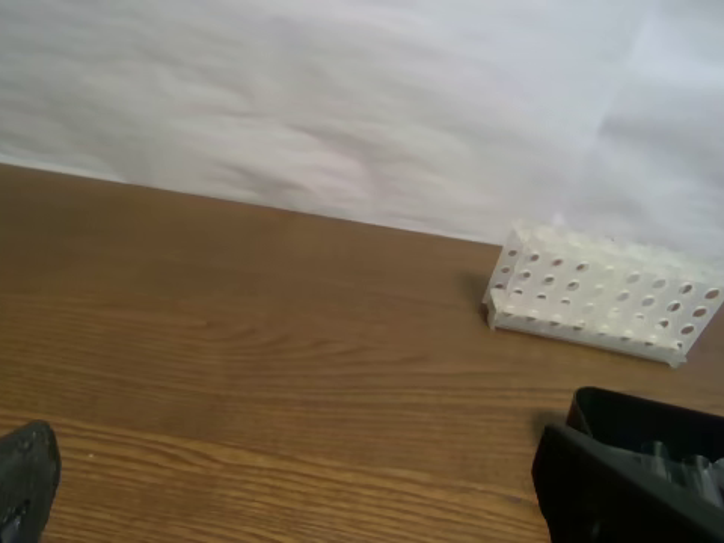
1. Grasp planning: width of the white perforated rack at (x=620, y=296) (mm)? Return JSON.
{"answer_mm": 100}
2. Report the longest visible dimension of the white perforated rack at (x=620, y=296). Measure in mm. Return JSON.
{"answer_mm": 196}
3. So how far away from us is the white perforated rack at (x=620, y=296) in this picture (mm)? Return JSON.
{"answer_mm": 451}
